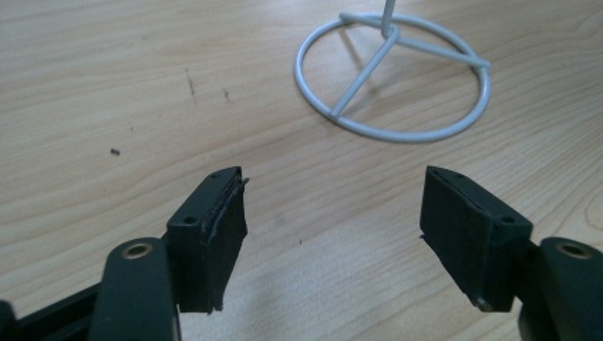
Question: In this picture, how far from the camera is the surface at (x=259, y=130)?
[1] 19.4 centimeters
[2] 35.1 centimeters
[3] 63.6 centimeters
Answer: 1

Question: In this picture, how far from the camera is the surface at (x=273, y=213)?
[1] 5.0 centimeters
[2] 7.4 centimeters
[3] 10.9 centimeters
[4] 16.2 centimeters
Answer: 4

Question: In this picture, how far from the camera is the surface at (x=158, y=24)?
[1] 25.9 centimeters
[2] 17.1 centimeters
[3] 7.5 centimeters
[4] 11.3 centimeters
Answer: 1

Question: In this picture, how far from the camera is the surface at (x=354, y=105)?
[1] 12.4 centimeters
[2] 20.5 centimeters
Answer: 2

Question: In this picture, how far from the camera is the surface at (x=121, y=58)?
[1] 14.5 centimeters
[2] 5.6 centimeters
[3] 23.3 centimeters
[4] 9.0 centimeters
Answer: 3

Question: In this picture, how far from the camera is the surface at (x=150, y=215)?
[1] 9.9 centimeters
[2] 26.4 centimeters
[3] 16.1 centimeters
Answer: 3

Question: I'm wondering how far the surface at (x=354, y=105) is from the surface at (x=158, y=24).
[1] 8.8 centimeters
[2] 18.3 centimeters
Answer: 2

